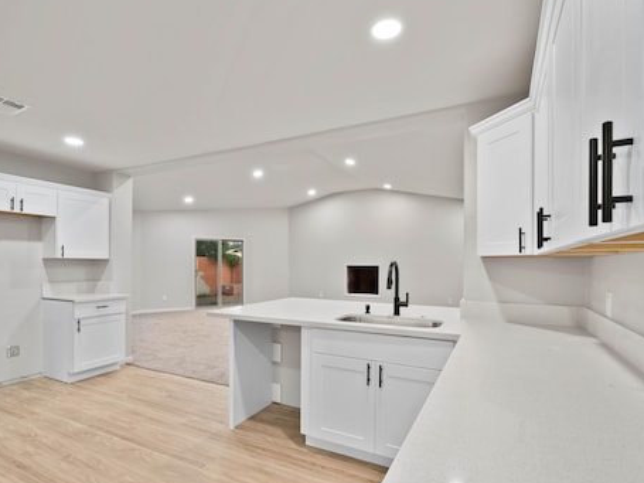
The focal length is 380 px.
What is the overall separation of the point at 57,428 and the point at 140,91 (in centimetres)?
258

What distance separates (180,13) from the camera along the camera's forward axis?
185 centimetres

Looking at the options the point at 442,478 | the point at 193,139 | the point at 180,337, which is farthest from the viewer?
the point at 180,337

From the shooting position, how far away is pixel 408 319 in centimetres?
266

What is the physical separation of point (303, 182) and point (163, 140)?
178 inches

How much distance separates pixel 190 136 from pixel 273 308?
1851mm

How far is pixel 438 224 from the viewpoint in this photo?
8.36 m

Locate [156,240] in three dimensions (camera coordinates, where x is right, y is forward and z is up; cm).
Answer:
(-420, 955, 1)

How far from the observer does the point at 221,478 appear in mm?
2186

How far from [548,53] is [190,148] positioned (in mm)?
3339

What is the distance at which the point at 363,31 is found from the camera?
6.66 ft

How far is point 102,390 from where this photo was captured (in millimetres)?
3665

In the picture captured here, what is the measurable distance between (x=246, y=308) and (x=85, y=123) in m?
2.07

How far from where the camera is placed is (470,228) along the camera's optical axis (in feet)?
9.08

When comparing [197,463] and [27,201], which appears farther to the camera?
[27,201]

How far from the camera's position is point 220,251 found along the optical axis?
10.1 metres

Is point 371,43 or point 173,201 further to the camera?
point 173,201

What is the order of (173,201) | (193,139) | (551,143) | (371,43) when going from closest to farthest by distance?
(551,143), (371,43), (193,139), (173,201)

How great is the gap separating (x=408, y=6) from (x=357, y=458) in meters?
2.55

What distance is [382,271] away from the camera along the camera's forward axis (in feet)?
28.8

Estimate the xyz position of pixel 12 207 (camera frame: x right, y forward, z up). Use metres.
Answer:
(-3.07, 3.71, 0.33)

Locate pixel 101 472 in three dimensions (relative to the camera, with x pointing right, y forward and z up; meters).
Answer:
(-1.35, 2.21, -1.40)
